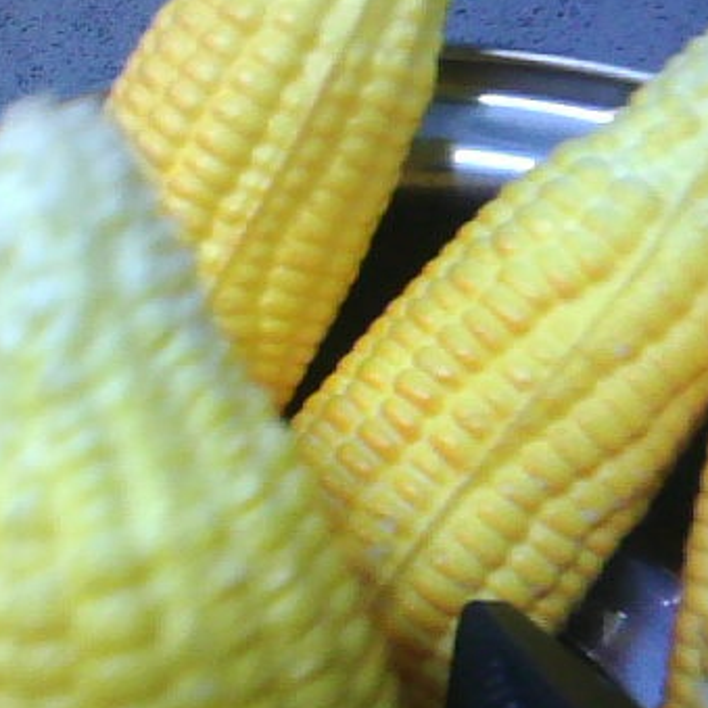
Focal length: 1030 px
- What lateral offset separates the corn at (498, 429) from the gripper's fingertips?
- 3.3 cm to the right.
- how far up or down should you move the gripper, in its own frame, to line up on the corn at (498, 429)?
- 2.8 cm up.
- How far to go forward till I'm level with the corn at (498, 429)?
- 0.8 cm.
